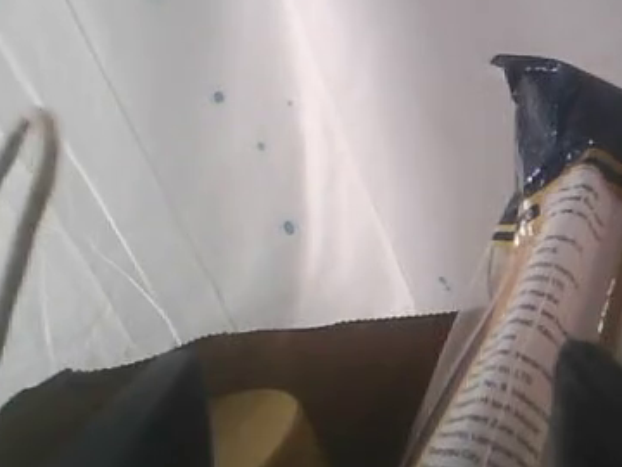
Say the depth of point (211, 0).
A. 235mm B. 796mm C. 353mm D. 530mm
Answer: D.
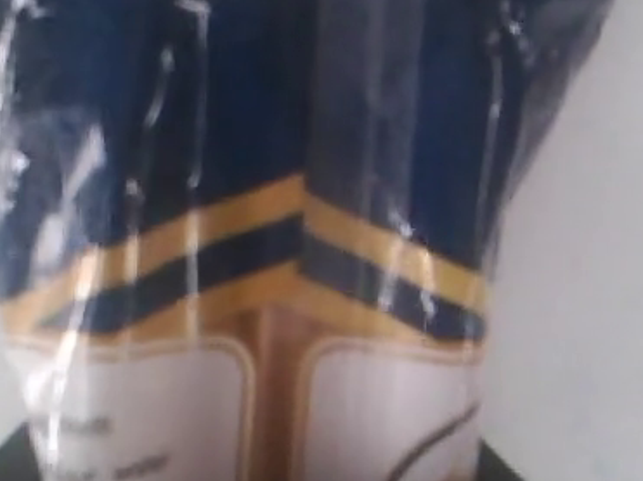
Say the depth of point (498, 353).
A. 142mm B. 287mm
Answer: A.
